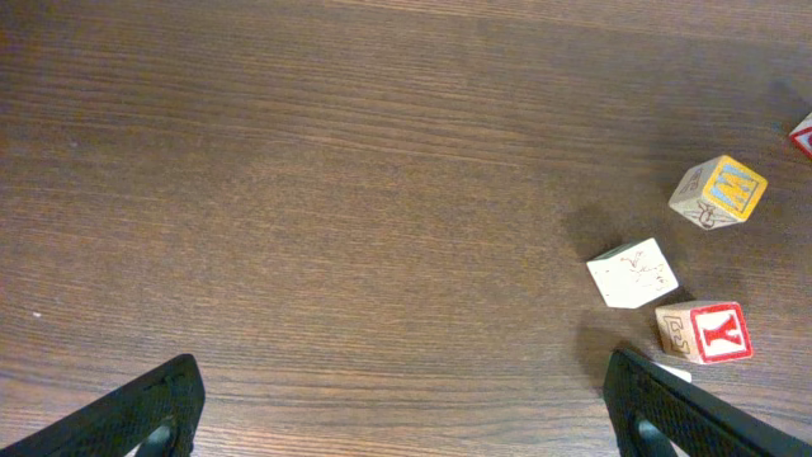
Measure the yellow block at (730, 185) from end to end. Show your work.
True span: about 2.9 cm
Endpoints: (712, 175), (757, 201)
Span in the image = sqrt((757 - 712)^2 + (201 - 175)^2) = 52 px
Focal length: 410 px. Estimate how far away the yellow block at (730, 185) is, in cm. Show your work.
Distance from the camera = focal length * true span / span in the image = 410 * 2.9 / 52 = 22.9 cm
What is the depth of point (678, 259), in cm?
26.4
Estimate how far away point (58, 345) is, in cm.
24.8
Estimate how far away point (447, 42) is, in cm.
28.8
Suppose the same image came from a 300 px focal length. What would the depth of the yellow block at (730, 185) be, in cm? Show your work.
Distance from the camera = focal length * true span / span in the image = 300 * 2.9 / 52 = 16.7 cm
